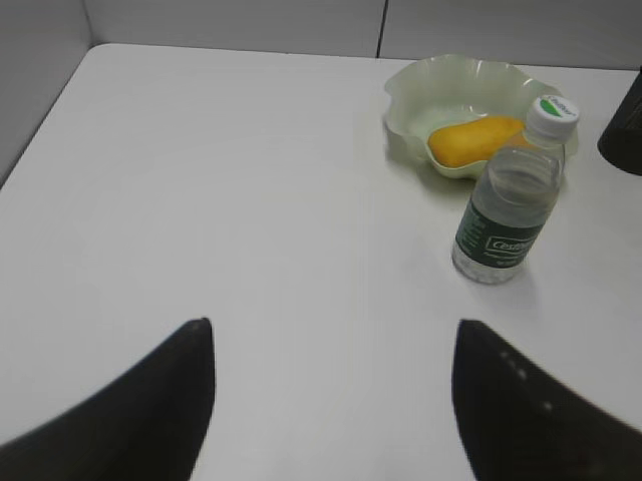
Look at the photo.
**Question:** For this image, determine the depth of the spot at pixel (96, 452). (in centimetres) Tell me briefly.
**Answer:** 6.7 centimetres.

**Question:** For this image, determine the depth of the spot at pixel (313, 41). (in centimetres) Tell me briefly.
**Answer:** 68.2 centimetres.

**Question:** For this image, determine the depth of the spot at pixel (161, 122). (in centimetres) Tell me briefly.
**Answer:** 56.6 centimetres.

